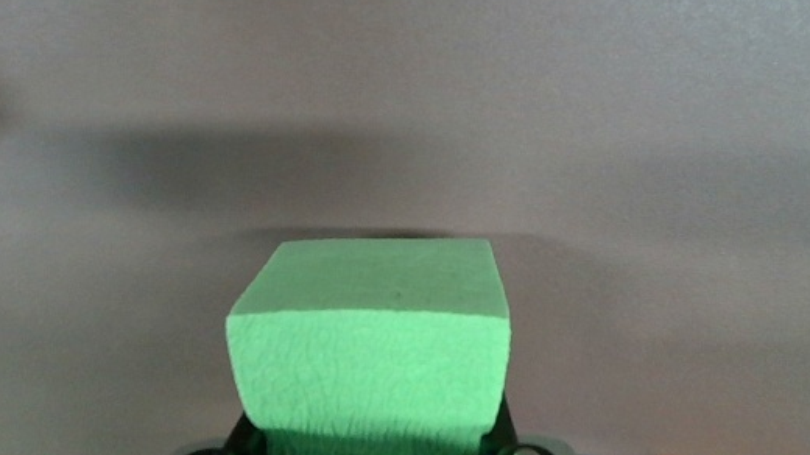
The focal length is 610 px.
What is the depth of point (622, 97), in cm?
19.9
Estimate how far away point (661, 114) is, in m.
0.198
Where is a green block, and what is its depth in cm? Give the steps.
Location: (371, 343)
Opposite edges: (240, 395), (500, 395)
Span in pixels = 500 - 240 = 260 px
Actual span ~ 5.4 cm
Distance = focal length * actual span / span in pixels = 610 * 5.4 / 260 = 12.7 cm
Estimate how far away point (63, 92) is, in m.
0.218
